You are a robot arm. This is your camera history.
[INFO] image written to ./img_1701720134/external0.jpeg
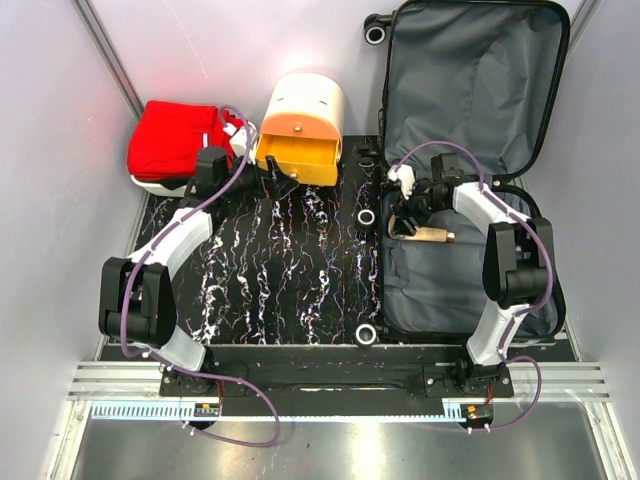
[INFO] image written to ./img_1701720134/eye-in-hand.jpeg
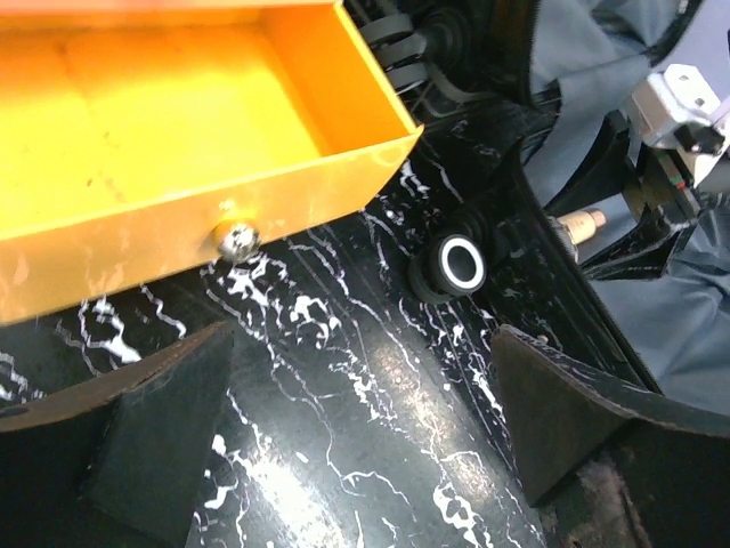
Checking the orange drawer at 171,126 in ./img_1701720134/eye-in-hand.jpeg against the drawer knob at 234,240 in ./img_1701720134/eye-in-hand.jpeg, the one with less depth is the drawer knob.
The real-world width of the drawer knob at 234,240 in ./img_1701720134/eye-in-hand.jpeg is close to 2.1 centimetres.
